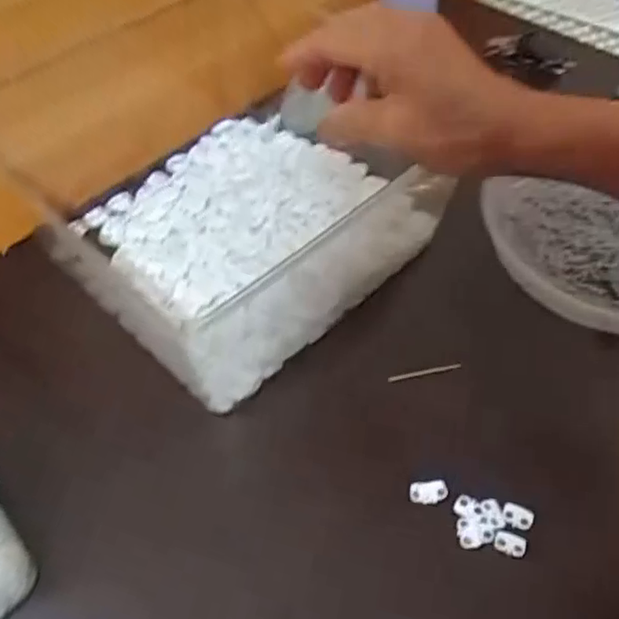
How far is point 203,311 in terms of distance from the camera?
49.0cm

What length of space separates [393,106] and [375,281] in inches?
8.87

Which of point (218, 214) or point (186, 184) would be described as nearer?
point (218, 214)

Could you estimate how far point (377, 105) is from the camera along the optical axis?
12.22 inches

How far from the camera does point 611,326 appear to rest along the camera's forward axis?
1.575 ft

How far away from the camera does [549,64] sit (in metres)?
0.714

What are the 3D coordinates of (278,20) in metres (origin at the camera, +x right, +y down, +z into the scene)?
(-0.031, -0.287, 0.621)

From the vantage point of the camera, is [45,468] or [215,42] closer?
[45,468]

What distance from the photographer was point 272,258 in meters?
0.491

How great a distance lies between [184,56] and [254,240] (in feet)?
0.915

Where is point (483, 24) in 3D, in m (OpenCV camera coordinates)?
(0.233, -0.382, 0.840)

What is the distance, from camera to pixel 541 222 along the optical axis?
57.7cm

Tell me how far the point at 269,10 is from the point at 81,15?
185mm

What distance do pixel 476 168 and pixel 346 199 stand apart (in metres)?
0.230

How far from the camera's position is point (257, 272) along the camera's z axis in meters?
0.486

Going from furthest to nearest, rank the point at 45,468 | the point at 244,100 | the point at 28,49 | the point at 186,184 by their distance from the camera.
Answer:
the point at 244,100 → the point at 28,49 → the point at 186,184 → the point at 45,468

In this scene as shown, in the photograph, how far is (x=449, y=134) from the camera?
29.2 centimetres

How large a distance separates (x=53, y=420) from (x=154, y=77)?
41.8cm

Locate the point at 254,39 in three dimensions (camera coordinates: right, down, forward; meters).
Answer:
(-0.056, -0.271, 0.630)

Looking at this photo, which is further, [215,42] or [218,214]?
[215,42]

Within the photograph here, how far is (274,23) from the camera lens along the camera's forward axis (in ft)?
2.050

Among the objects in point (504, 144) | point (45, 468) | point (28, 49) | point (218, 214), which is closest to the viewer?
point (504, 144)

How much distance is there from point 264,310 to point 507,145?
22.5cm
